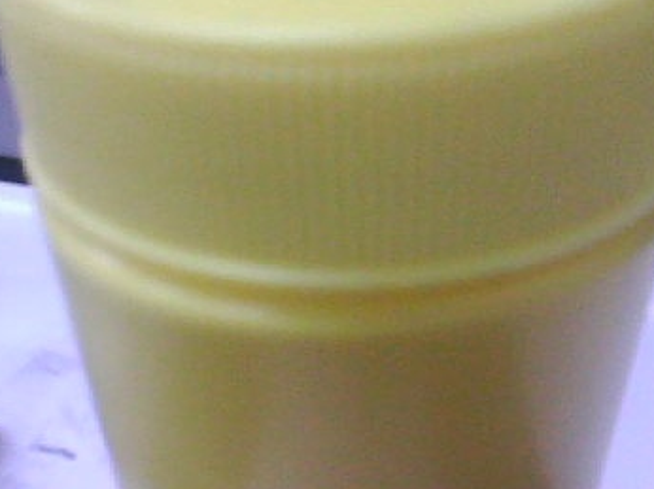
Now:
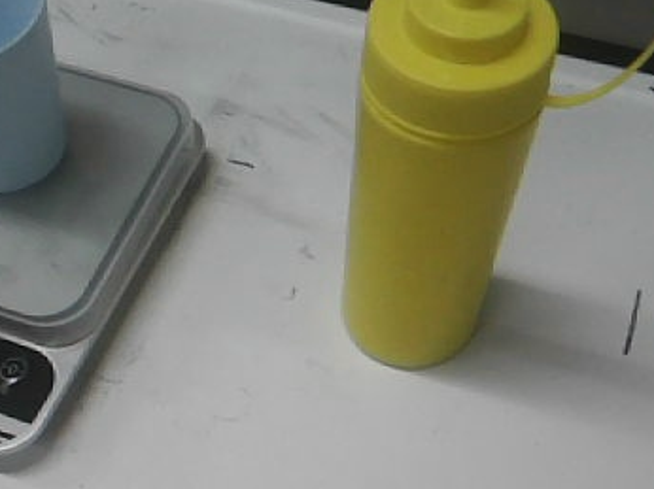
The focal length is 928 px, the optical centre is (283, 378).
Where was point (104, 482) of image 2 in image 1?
out of view
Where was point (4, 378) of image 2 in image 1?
out of view
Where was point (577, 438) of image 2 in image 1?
out of view
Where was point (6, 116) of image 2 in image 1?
out of view
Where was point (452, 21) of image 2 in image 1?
out of view
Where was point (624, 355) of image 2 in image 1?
out of view
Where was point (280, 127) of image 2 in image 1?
hidden
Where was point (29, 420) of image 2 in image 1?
out of view
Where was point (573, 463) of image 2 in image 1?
out of view
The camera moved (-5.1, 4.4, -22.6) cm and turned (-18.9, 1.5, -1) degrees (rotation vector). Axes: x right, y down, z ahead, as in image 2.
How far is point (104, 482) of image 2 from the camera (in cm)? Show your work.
Same point in image 1: out of view, so can't triangulate
Estimated depth: about 39.3 cm
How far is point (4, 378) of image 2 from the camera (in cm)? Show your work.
Same point in image 1: out of view, so can't triangulate
Estimated depth: about 39.3 cm
